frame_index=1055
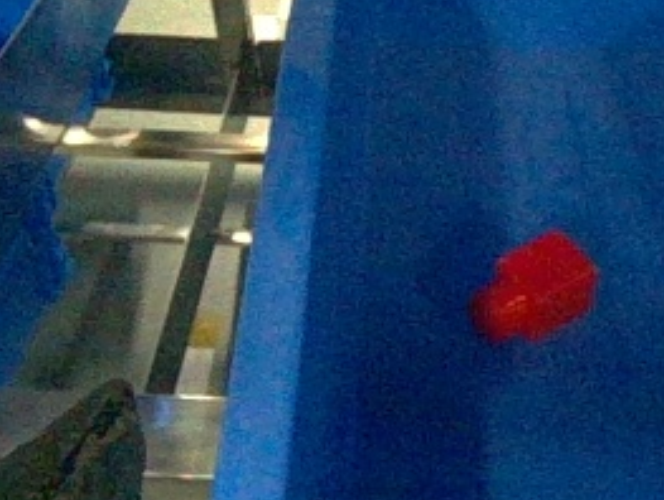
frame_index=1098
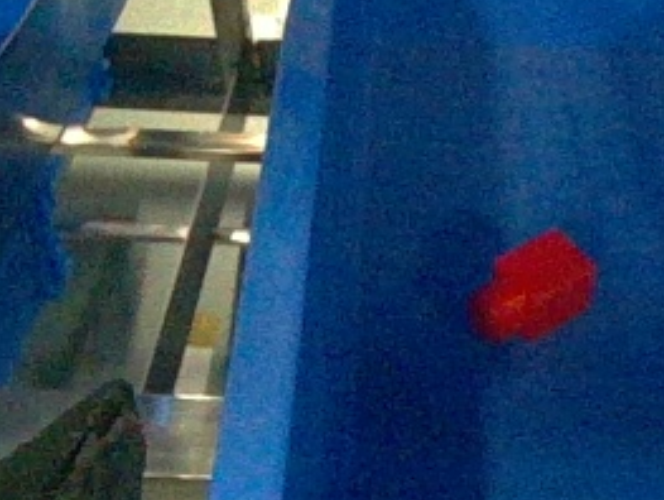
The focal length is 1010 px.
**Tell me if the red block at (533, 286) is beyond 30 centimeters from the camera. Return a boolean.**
True

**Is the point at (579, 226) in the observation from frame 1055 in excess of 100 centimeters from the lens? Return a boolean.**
False

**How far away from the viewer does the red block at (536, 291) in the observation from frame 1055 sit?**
45.7 centimeters.

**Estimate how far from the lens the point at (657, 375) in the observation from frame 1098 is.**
46.1 centimeters.

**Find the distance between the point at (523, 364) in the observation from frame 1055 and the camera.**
46.9 centimeters.

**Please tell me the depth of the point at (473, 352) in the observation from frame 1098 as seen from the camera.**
47.5 centimeters.

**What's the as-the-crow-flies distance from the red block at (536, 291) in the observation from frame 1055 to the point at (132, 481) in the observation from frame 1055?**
37.4 centimeters.

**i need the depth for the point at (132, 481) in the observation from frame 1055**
10.0 centimeters.

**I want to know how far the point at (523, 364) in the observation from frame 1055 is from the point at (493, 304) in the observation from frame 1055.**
3.4 centimeters.

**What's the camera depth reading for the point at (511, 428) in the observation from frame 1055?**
44.6 centimeters.

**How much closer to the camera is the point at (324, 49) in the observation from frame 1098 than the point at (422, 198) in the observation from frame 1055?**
19.1 centimeters.

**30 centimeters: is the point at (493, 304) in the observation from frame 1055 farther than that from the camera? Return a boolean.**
True

